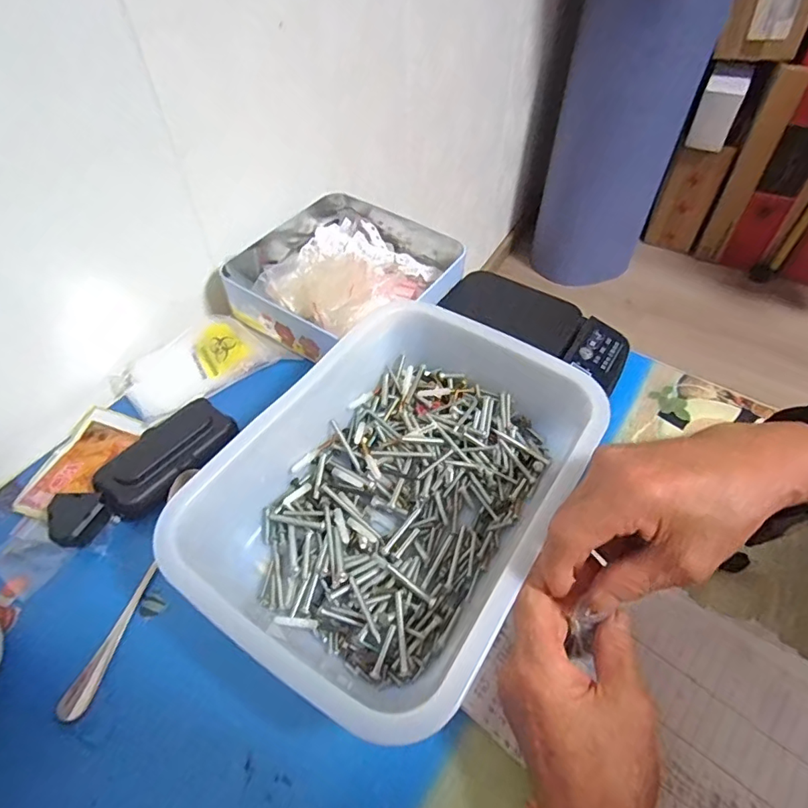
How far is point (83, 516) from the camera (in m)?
0.360
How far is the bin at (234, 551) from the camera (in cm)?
37.4
